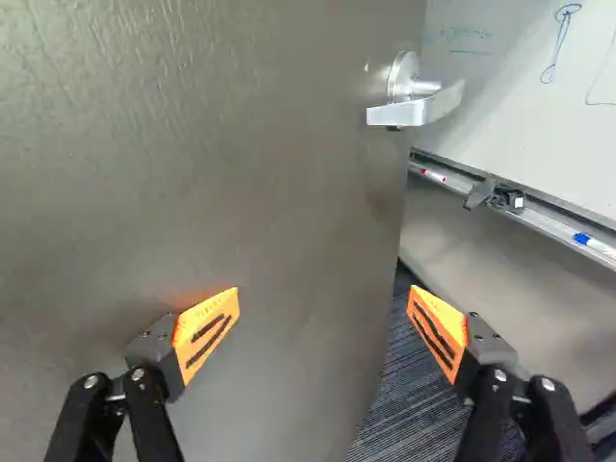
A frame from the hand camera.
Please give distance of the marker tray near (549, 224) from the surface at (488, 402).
Around 69.7 centimetres
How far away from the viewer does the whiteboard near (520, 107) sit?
Around 57.3 centimetres
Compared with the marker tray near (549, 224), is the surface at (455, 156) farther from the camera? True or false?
True
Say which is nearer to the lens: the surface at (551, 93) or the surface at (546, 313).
The surface at (551, 93)
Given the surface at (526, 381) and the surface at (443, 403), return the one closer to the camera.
The surface at (526, 381)
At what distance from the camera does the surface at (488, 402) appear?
Around 9.1 centimetres
